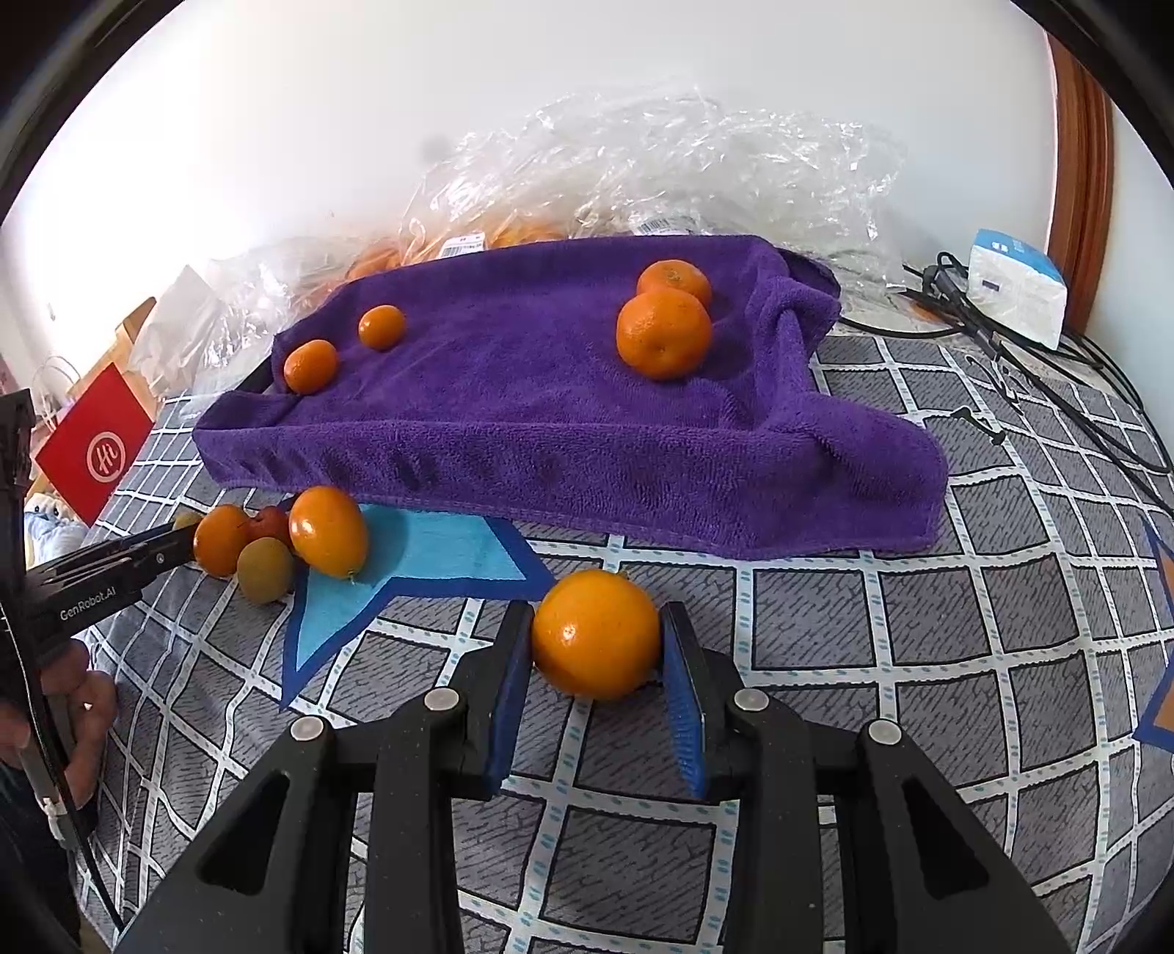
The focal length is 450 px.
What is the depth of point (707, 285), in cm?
22.0
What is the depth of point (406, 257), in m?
0.373
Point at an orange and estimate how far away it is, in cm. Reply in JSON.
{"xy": [595, 635], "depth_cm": 10.0}
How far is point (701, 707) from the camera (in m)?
0.076
